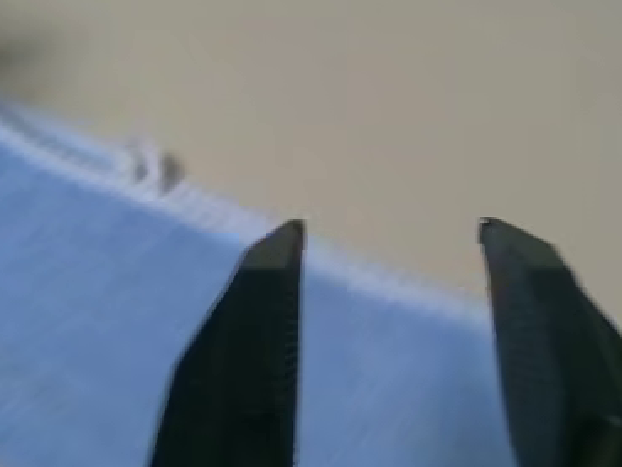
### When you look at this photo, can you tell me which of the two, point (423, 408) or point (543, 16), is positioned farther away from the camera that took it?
point (543, 16)

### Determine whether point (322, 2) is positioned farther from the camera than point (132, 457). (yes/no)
yes

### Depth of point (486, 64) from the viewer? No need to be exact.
0.27 meters

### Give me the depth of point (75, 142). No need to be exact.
0.29 meters

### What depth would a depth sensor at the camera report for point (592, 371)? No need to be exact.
0.09 meters

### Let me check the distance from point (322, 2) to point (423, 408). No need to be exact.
0.19 meters

